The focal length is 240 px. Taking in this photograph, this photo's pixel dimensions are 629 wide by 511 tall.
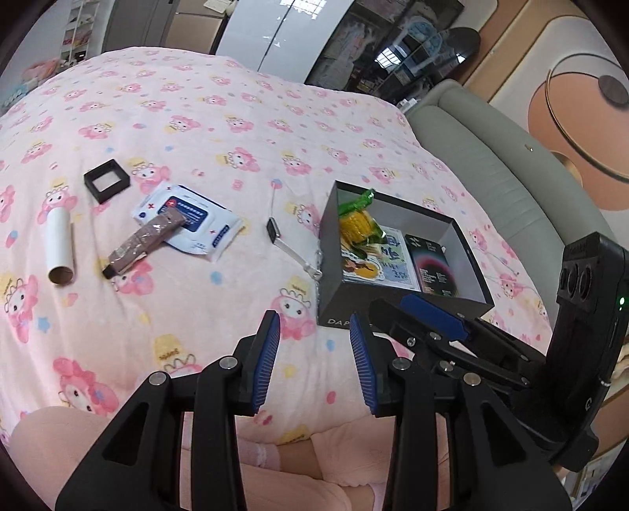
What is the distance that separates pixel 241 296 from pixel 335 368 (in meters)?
0.17

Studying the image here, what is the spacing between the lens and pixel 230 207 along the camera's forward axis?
1.281 feet

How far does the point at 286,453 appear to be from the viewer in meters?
0.22

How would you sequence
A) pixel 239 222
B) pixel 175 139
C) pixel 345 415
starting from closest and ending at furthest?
pixel 345 415
pixel 239 222
pixel 175 139

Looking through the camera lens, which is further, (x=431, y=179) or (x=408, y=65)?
(x=408, y=65)

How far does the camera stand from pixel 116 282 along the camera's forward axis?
0.761 ft

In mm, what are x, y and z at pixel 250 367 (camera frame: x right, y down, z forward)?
(-21, 37, 73)

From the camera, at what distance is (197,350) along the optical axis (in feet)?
0.79

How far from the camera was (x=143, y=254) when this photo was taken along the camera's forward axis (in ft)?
0.86

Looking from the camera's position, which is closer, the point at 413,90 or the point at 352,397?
the point at 352,397

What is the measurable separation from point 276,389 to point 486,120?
133.2 cm

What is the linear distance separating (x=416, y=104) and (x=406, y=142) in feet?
1.67

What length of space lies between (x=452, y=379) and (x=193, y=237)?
334mm

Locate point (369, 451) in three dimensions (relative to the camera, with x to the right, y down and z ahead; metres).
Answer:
(0.072, 0.246, 0.227)

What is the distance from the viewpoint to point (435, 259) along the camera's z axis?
0.47 meters

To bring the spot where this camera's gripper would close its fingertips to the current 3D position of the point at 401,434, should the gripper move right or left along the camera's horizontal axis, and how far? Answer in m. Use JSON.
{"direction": "right", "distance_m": 0.024}

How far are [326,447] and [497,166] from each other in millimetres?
1096

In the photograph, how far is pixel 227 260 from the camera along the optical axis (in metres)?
0.33

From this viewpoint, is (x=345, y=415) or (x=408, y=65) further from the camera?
(x=408, y=65)

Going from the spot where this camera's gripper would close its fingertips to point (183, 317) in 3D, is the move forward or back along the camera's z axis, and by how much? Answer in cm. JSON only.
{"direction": "forward", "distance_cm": 12.2}

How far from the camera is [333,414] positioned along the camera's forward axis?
280 millimetres

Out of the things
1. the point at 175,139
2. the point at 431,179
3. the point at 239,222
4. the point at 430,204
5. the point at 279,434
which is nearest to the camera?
the point at 279,434

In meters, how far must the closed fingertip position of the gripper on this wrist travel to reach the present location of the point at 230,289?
0.21

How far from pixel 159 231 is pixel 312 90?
1117mm

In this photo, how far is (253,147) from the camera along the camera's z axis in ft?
1.72

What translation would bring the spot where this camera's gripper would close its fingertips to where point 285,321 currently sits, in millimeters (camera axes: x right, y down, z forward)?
(-36, 52, 185)

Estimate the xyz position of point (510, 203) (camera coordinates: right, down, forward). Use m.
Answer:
(0.720, -0.194, 0.643)
